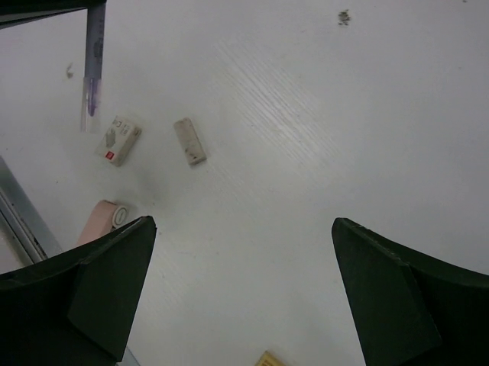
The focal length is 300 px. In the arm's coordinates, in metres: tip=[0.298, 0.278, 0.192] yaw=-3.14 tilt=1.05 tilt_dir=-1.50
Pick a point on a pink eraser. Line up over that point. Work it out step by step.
Pink eraser: at (98, 223)
Where the gripper would land: (264, 232)
Error right in the picture ~ -0.175 m
Error up in the picture ~ 0.009 m
Picture right, in the arm's axes = (cos(yaw), sin(yaw)) = (cos(-3.14), sin(-3.14)) = (-1.000, -0.002)
Picture up, in the arm's axes = (-sin(yaw), cos(yaw)) = (0.002, -1.000)
Move = error right * picture right + error up * picture up = -0.175 * (-1.000, -0.002) + 0.009 * (0.002, -1.000) = (0.175, -0.009) m
Goal = tip + move = (0.298, 0.278) + (0.175, -0.009) = (0.473, 0.269) m
Distance to move = sqrt(0.175**2 + (-0.009)**2) = 0.175 m
Already lined up (within 0.02 m)? 0.175 >= 0.02, so no
